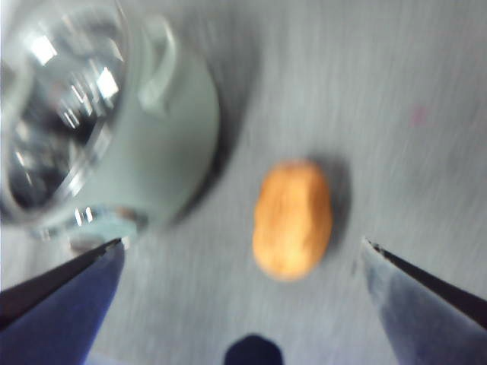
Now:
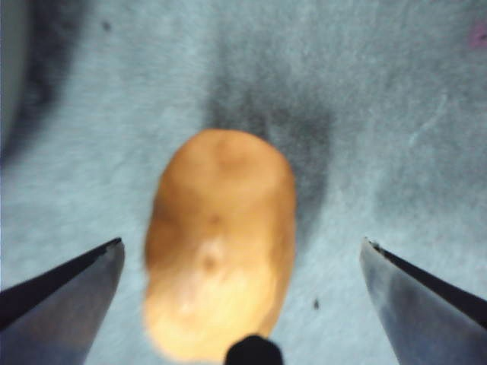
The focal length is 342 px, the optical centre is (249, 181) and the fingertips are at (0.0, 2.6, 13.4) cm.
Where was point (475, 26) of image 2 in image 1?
[414, 114]
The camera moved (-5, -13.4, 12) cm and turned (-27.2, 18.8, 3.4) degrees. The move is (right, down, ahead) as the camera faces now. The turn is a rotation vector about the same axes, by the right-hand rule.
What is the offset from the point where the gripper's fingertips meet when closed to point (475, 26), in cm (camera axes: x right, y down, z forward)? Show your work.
In image 1: (414, 114)
Lens distortion: small
With the camera's turn undone = (414, 114) rotated by (27.2, -18.8, -3.4) degrees = (301, -79)
Disparity in x = 301 - 475 = -174 px
Pixels from centre = 301 - 249 = 52 px
Depth = (focal length × move right - pixels from centre × move ahead) / disparity = (342 × (-5) - 52 × 12) / (-174) = (-1710 - 624) / (-174) = -2334 / (-174) = 13.4 cm
Right of the camera = (x - centre x) × depth / focal length = (475 - 249) × 13.4 / 342 = 8.9 cm
Down from the camera = (y - centre y) × depth / focal length = (26 - 181) × 13.4 / 342 = -6.1 cm
From the fingertips = (right, down, depth) - fingertips = (8.9, -6.1, 13.4) - (0.0, 2.6, 13.4) = (8.9, -8.7, 0.0) cm
Between the fingers? no
